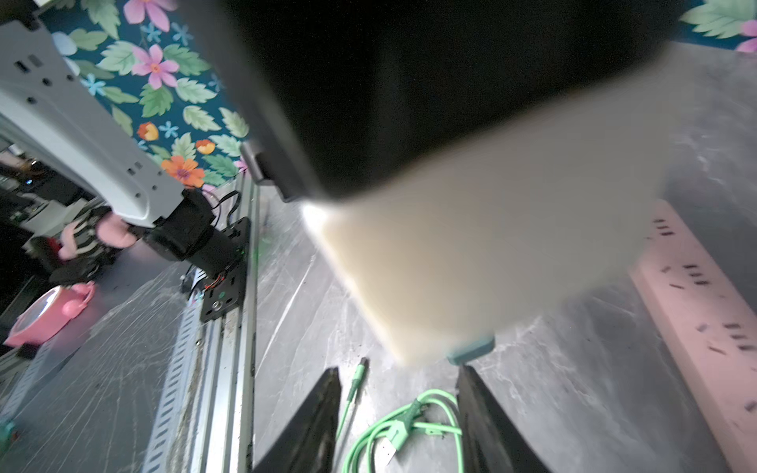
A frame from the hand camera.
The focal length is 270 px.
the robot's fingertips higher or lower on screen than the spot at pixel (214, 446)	Higher
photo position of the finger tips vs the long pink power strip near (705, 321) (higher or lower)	Lower
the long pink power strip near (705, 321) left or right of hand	Right
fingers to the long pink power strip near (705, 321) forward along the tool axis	80mm
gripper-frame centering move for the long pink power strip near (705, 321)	Right by 223mm, down by 51mm
